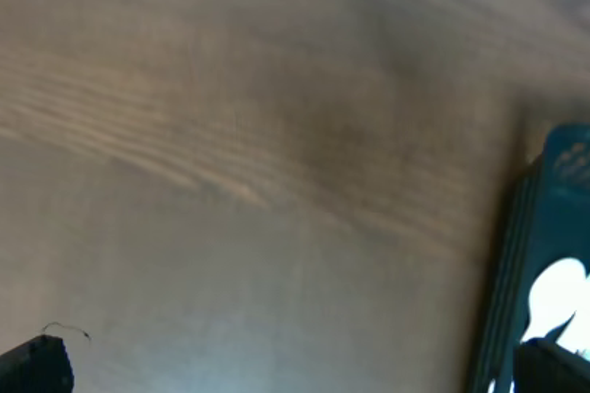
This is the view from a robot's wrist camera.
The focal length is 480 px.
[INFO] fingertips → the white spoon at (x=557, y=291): 33.2 cm
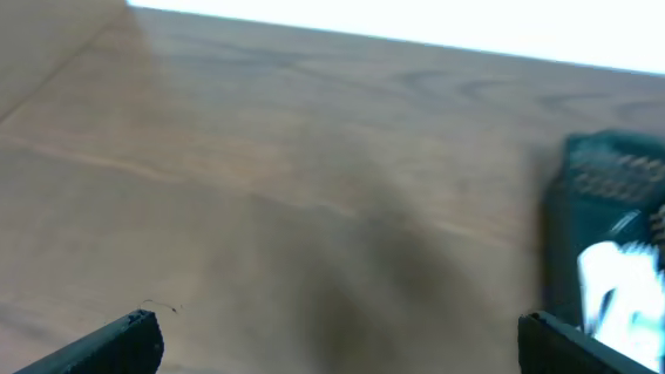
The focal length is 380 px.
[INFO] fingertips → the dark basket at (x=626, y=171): 40.9 cm
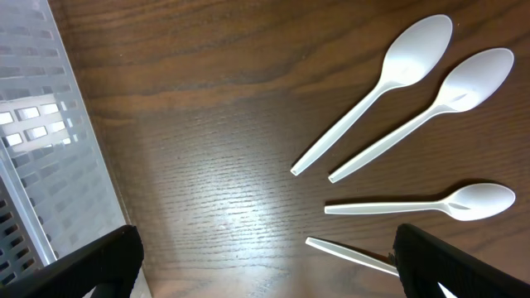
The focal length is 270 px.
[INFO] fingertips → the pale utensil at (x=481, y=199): 24.0 cm
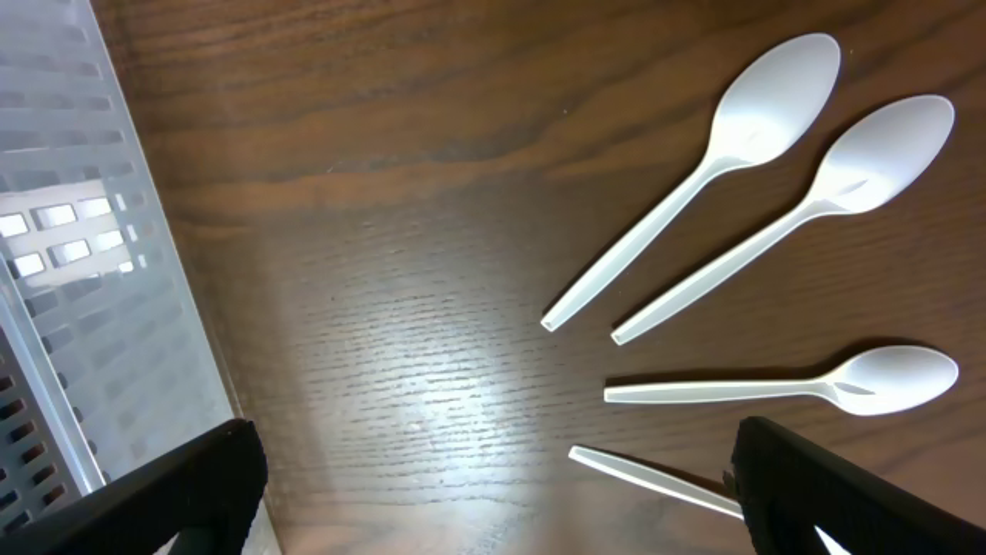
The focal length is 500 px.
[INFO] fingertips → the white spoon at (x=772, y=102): 19.1 cm
